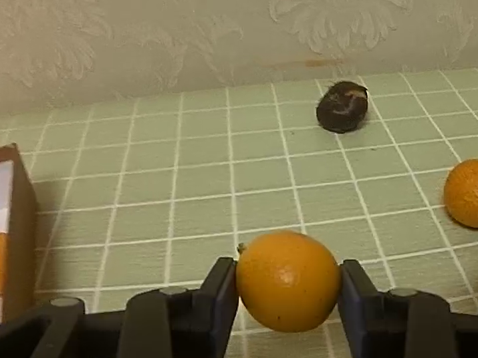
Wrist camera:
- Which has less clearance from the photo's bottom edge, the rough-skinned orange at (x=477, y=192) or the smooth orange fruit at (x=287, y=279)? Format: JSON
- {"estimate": "the smooth orange fruit"}
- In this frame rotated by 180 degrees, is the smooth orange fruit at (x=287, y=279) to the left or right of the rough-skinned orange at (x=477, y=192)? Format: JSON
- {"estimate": "right"}
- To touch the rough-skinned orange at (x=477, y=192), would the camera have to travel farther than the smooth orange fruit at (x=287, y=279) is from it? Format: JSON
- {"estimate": "yes"}
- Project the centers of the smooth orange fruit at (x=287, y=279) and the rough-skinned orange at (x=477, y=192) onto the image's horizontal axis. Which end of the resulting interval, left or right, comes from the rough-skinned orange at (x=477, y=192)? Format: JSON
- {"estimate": "right"}
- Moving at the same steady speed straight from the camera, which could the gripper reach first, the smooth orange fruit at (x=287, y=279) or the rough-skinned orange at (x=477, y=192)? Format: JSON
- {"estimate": "the smooth orange fruit"}
